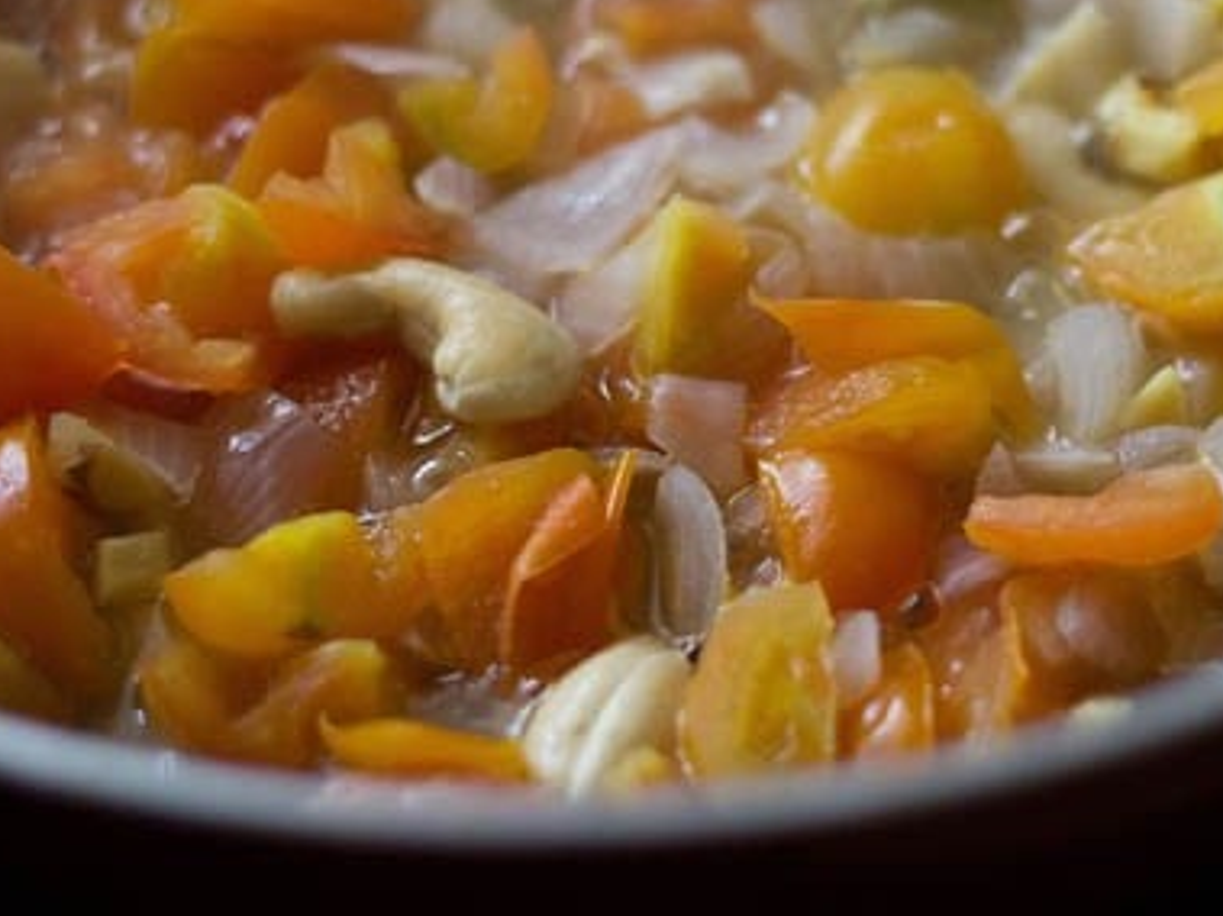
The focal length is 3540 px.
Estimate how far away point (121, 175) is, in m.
0.33
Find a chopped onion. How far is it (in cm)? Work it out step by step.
Pixel: (579, 211)
Edges: (488, 266), (682, 146)
Span in pixels = sqrt((682 - 488)^2 + (266 - 146)^2) = 228 px
Real span: about 2.1 cm
Depth = focal length * real span / span in pixels = 3540 * 2.1 / 228 = 32.6 cm
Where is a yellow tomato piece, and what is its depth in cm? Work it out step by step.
Pixel: (908, 337)
Edges: (759, 301), (1021, 372)
Span in pixels = sqrt((1021 - 759)^2 + (372 - 301)^2) = 271 px
Real span: about 2.3 cm
Depth = focal length * real span / span in pixels = 3540 * 2.3 / 271 = 30.0 cm
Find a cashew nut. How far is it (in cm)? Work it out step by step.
Pixel: (443, 333)
Edges: (282, 275), (579, 378)
Span in pixels = sqrt((579 - 282)^2 + (378 - 275)^2) = 314 px
Real span: about 2.7 cm
Depth = focal length * real span / span in pixels = 3540 * 2.7 / 314 = 30.4 cm
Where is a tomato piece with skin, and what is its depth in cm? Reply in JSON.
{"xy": [20, 556], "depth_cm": 28.7}
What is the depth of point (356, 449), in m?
0.30
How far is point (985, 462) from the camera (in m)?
0.30
